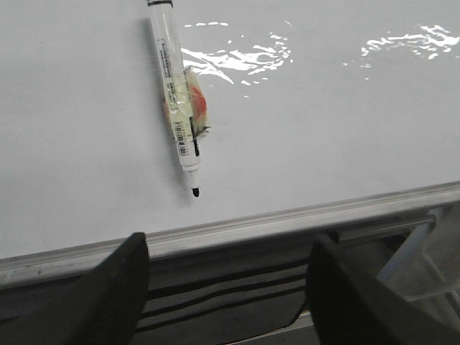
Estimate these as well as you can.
Before grasping the whiteboard at <324, 130>, should you move the gripper right? yep
What distance along the pointing axis separates the jaws from the whiteboard at <324, 130>? Answer in meters. Number only. 0.176
